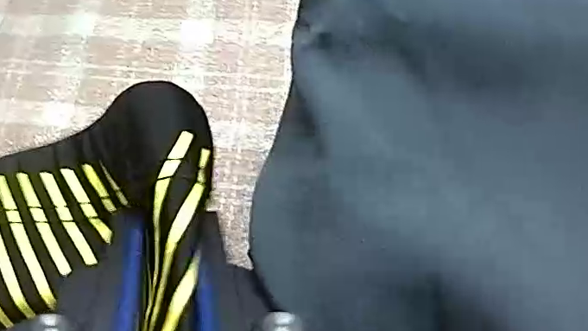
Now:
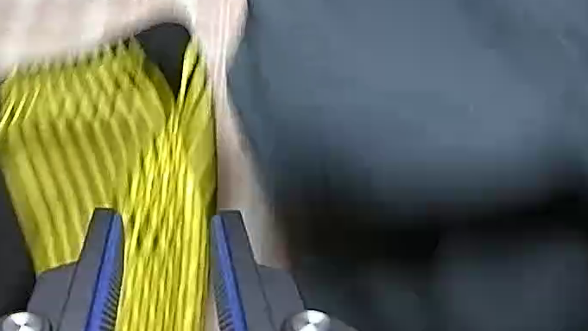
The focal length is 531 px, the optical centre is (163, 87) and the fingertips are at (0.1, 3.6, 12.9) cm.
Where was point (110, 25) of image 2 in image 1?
[89, 79]
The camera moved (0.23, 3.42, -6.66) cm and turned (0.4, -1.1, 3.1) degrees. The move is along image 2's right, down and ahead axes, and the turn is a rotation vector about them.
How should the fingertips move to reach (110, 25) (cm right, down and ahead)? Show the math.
Same point in image 1: (89, 79)
Lens distortion: small
Corrected for the turn = (89, 79) rotated by (-0.4, 1.1, -3.1) degrees = (99, 86)
Parallax in y = 86 - 25 = 61 px
Pixels from centre = 86 - 87 = -1 px
Depth = (focal length · move down - pixels from centre · move ahead) / parallax = (531 · 3.42 - (-1) · (-6.66)) / 61 = (1816.02 - 6.66) / 61 = 1809.36 / 61 = 29.7 cm
Right of the camera = (x - centre x) · depth / focal length = (110 - 163) · 29.7 / 531 = -3.0 cm
Down from the camera = (y - centre y) · depth / focal length = (25 - 87) · 29.7 / 531 = -3.5 cm
Offset = (right, down, depth) - fingertips = (-3.0, -3.5, 29.7) - (0.1, 3.6, 12.9) = (-3.1, -7.1, 16.8) cm
Is that point where the fingertips would close? no
